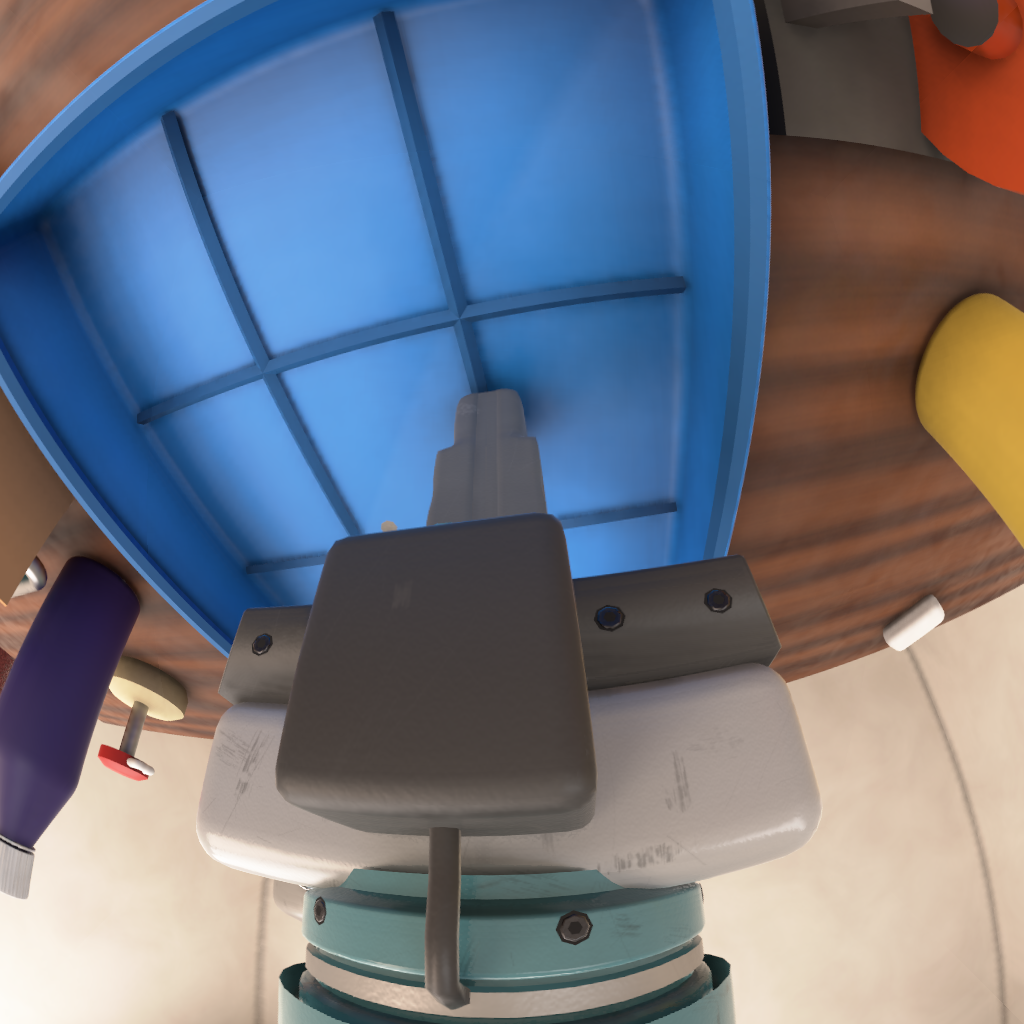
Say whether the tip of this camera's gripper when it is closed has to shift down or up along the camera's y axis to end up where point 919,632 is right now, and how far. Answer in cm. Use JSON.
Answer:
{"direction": "down", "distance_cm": 13.4}

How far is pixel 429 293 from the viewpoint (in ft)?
0.422

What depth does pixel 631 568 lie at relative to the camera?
8.78 inches

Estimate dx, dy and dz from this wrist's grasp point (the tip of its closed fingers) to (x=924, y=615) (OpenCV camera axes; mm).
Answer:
(352, 116, 119)

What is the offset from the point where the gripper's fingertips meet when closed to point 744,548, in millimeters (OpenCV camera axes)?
(127, 48, 66)

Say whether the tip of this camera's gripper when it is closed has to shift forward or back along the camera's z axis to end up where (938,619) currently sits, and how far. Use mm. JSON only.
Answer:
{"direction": "forward", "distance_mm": 119}

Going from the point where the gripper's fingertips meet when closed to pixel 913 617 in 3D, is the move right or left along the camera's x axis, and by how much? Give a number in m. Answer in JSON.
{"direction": "right", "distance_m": 0.346}

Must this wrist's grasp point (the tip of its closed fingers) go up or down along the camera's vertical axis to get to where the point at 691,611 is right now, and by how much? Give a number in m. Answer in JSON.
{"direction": "down", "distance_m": 0.044}

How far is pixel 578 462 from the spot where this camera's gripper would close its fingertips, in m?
0.039

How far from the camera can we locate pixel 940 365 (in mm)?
127

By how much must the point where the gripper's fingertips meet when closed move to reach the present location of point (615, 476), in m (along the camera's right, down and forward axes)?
(0.047, 0.015, 0.026)

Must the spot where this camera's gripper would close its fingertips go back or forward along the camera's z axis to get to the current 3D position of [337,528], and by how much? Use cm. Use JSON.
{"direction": "forward", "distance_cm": 4.1}

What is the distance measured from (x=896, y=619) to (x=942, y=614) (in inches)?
1.91

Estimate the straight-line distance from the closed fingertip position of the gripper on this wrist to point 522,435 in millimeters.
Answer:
29

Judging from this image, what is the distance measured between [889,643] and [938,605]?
5.6cm

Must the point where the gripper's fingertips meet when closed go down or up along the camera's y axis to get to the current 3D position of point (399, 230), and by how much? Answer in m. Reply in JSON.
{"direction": "up", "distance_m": 0.052}

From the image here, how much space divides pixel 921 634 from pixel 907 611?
0.033 m

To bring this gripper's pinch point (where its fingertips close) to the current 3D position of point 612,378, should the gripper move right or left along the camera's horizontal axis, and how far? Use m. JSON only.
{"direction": "right", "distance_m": 0.040}

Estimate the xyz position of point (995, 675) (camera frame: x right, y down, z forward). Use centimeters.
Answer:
(180.8, 61.1, 97.6)

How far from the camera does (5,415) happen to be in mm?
103
